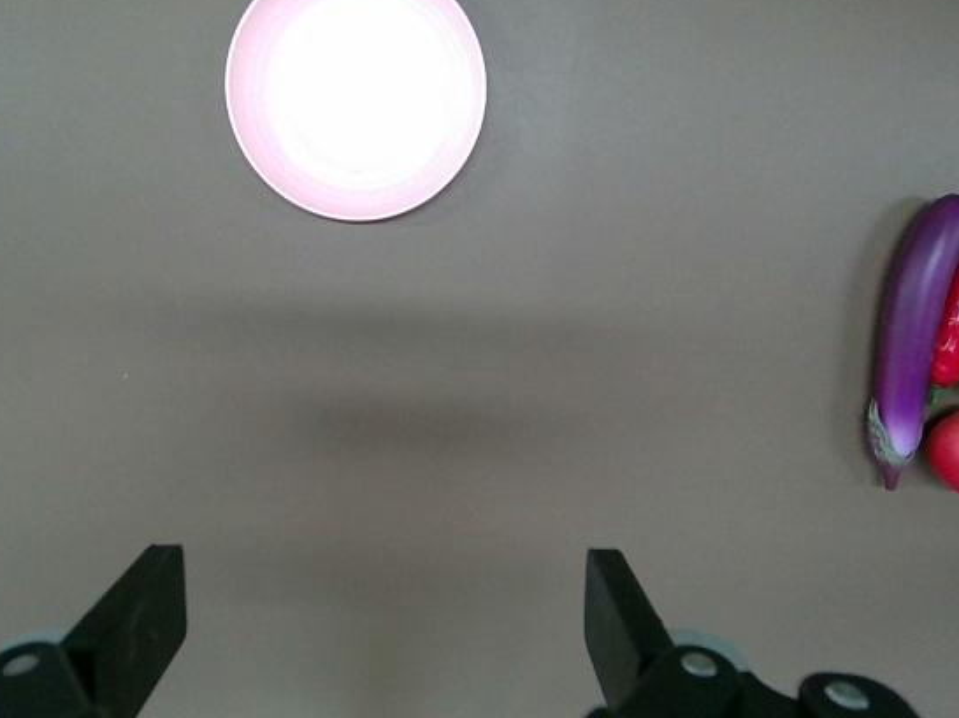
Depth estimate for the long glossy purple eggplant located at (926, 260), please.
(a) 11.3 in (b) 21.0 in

(b)

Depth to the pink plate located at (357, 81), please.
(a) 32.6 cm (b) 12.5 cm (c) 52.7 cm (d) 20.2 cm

(c)

